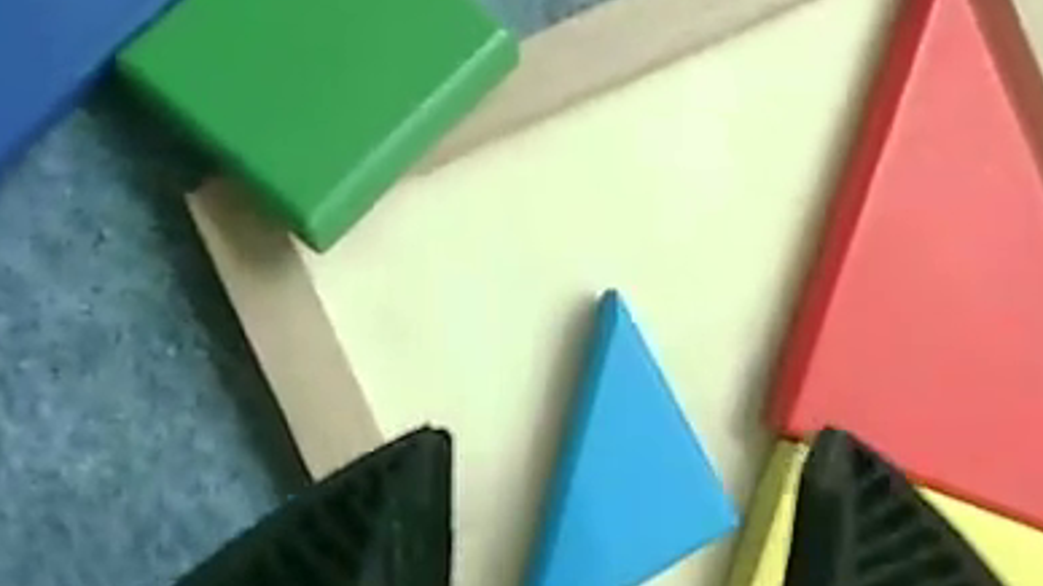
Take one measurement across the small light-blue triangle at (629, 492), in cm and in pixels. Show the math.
Real span ≈ 2.5 cm
Opposite edges: (553, 471), (734, 522)
Apparent span = √((734 - 553)² + (522 - 471)²) = 188 px
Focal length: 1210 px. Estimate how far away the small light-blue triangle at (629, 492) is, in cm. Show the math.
Depth = focal length · real span / apparent span = 1210 · 2.5 / 188 = 16.1 cm
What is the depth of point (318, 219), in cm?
13.7
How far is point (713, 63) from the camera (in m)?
0.164
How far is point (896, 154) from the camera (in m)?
0.162
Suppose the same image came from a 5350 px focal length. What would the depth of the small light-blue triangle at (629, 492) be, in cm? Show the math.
Depth = focal length · real span / apparent span = 5350 · 2.5 / 188 = 71.1 cm
